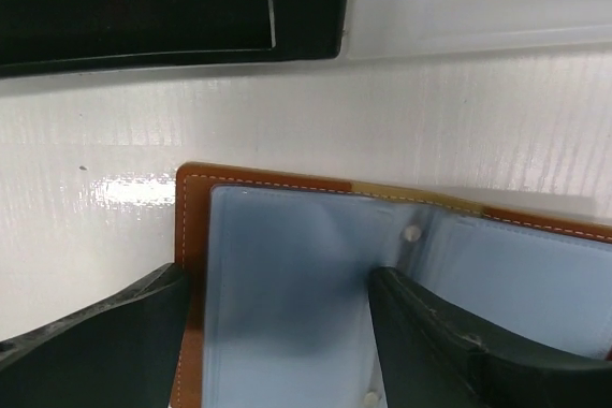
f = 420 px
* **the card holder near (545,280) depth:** 14.0 cm
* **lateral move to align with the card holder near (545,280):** right: 9.0 cm
